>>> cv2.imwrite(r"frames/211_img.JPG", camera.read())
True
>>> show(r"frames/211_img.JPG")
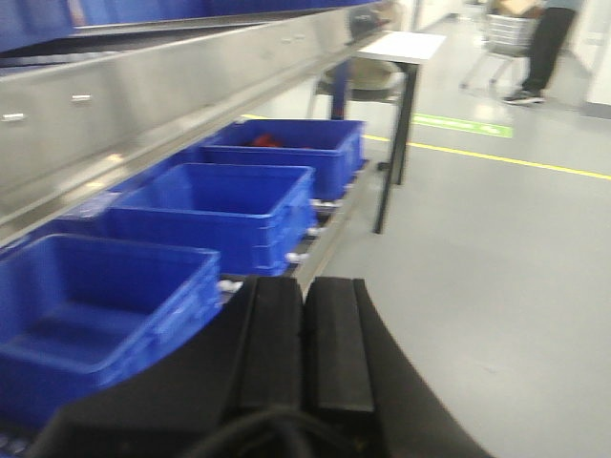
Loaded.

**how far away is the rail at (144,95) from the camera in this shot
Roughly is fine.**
45 cm

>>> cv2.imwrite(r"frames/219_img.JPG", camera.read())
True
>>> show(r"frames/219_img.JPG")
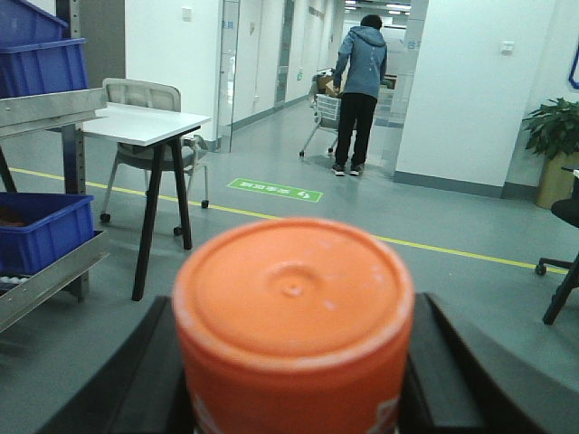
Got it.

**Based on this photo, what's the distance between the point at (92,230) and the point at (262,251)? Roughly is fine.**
180 cm

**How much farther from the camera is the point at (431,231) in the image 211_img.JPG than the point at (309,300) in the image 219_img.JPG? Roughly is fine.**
204 cm

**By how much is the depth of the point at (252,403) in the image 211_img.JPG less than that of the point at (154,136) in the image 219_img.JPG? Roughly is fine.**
172 cm

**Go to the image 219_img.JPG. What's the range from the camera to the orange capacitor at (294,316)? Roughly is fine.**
8 cm

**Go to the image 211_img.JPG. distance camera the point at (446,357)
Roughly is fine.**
144 cm

